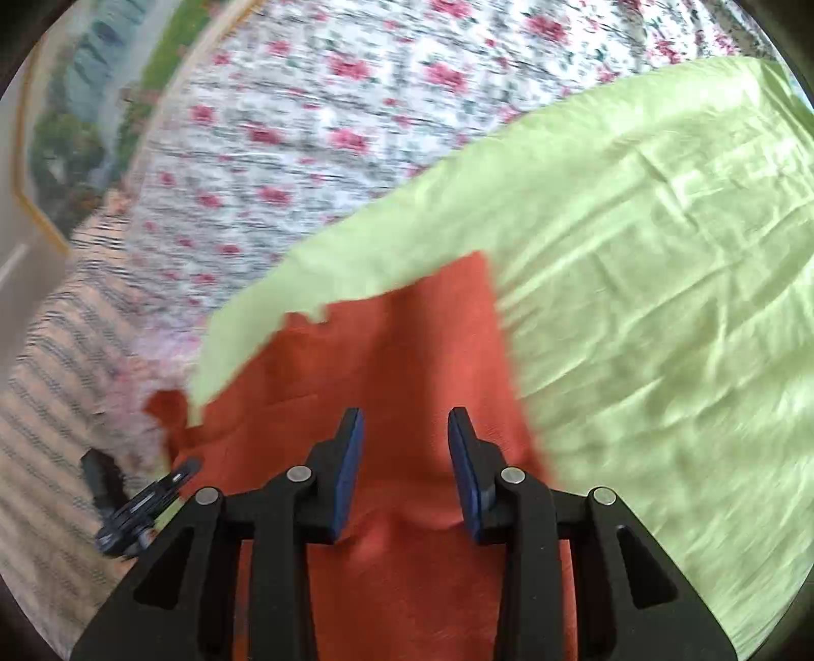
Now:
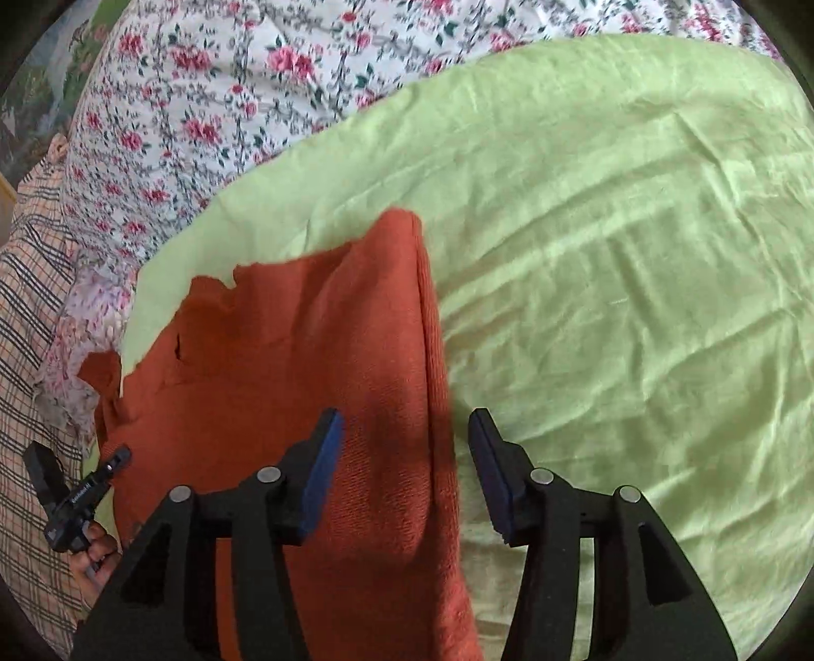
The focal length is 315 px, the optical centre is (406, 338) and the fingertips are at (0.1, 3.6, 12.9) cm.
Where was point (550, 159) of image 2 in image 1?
[549, 207]
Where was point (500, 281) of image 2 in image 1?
[523, 294]
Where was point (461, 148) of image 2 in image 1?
[489, 207]
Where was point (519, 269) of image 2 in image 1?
[534, 284]
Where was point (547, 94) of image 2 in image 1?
[545, 154]
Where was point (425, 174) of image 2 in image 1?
[468, 229]
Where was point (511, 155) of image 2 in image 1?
[523, 208]
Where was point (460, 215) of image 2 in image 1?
[491, 256]
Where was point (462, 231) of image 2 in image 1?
[494, 266]
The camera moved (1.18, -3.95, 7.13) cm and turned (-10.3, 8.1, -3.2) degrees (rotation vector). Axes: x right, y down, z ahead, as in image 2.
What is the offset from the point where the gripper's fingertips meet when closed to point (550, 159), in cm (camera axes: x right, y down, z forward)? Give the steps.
Match in image 1: (549, 207)
Lens distortion: too large to triangulate
Depth by eye ≈ 14.0 cm
Right of the camera ≈ 7.9 cm
Down from the camera ≈ -9.8 cm
Offset = (right, down, depth) − fingertips = (7.9, -9.8, 14.0) − (0.1, 3.6, 12.9) = (7.8, -13.4, 1.1) cm
Between the fingers? no
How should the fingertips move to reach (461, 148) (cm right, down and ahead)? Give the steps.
Match in image 1: (489, 207)
Lens distortion: too large to triangulate
Depth by eye ≈ 17.6 cm
Right of the camera ≈ 3.6 cm
Down from the camera ≈ -12.3 cm
Offset = (right, down, depth) − fingertips = (3.6, -12.3, 17.6) − (0.1, 3.6, 12.9) = (3.5, -15.9, 4.7) cm
Between the fingers? no
